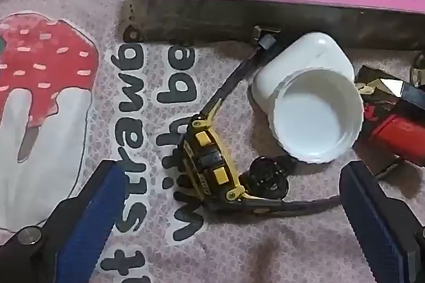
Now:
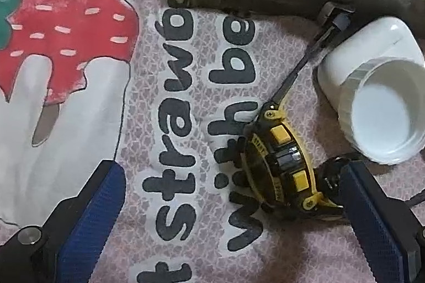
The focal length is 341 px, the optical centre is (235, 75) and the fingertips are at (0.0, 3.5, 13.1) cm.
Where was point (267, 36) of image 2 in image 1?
[207, 60]
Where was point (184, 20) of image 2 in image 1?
[135, 53]
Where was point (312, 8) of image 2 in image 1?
[246, 32]
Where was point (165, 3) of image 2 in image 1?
[120, 39]
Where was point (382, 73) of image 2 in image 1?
[303, 82]
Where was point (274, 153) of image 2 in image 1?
[198, 154]
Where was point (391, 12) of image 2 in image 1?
[319, 28]
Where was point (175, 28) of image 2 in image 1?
[128, 60]
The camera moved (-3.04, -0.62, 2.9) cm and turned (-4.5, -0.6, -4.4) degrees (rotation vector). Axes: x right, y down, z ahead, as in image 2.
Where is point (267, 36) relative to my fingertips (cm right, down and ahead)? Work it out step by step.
Match in image 1: (207, 60)
Lens distortion: small
Corrected for the turn = (207, 60) rotated by (4.5, 0.6, 4.4) degrees = (213, 31)
Shift in x = 213 - 267 = -54 px
Pixels from centre = 213 - 235 = -22 px
Depth = (focal length * move right - pixels from centre * move ahead) / shift = (341 * (-3.04) - (-22) * 2.9) / (-54) = (-1036.64 - (-63.8)) / (-54) = -972.84 / (-54) = 18.0 cm
Right of the camera = (x - centre x) * depth / focal length = (267 - 235) * 18.0 / 341 = 1.7 cm
Down from the camera = (y - centre y) * depth / focal length = (36 - 75) * 18.0 / 341 = -2.1 cm
Offset = (right, down, depth) - fingertips = (1.7, -2.1, 18.0) - (0.0, 3.5, 13.1) = (1.7, -5.6, 4.9) cm
Would closing now pinch that exact spot? no
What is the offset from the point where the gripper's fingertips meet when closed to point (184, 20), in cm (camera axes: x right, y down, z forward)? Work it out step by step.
Match in image 1: (135, 53)
Lens distortion: small
Corrected for the turn = (135, 53) rotated by (4.5, 0.6, 4.4) degrees = (141, 18)
Shift in x = 141 - 184 = -43 px
Pixels from centre = 141 - 235 = -94 px
Depth = (focal length * move right - pixels from centre * move ahead) / shift = (341 * (-3.04) - (-94) * 2.9) / (-43) = (-1036.64 - (-272.6)) / (-43) = -764.04 / (-43) = 17.8 cm
Right of the camera = (x - centre x) * depth / focal length = (184 - 235) * 17.8 / 341 = -2.7 cm
Down from the camera = (y - centre y) * depth / focal length = (20 - 75) * 17.8 / 341 = -2.9 cm
Offset = (right, down, depth) - fingertips = (-2.7, -2.9, 17.8) - (0.0, 3.5, 13.1) = (-2.7, -6.4, 4.7) cm
Would closing now pinch that exact spot? no
